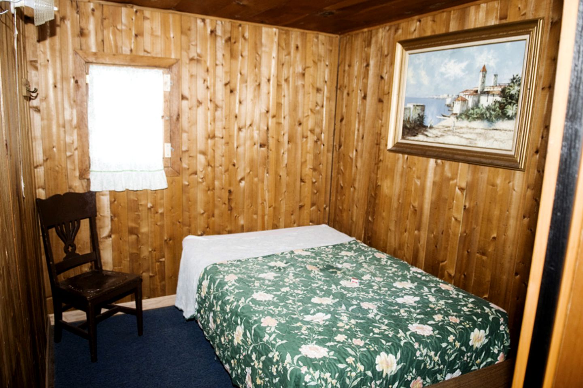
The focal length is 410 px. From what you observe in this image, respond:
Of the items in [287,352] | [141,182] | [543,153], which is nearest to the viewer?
[287,352]

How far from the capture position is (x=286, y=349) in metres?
1.88

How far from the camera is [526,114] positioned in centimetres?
239

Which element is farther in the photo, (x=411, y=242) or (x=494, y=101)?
(x=411, y=242)

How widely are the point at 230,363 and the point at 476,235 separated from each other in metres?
1.79

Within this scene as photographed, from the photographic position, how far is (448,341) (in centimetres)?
204

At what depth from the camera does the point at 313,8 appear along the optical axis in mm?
3000

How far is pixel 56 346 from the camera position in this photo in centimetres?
291

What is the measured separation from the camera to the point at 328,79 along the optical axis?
3.95m

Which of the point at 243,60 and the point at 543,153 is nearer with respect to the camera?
the point at 543,153

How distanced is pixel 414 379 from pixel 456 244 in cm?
123

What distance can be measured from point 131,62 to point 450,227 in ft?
8.94

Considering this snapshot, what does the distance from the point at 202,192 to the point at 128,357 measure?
144 cm

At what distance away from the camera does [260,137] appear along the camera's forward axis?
3758 mm

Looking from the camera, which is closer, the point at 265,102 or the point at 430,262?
the point at 430,262

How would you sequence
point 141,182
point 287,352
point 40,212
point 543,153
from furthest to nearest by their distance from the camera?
point 141,182, point 40,212, point 543,153, point 287,352

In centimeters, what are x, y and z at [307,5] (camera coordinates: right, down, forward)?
(11, -136, 291)

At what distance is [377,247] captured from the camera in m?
3.60

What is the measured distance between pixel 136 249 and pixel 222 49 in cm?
186

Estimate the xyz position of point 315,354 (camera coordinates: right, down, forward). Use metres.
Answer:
(0.11, 0.73, 1.84)

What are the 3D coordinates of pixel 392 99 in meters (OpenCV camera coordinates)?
(0.84, -0.78, 3.34)

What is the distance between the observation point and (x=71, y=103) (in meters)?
3.05

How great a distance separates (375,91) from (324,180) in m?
1.04
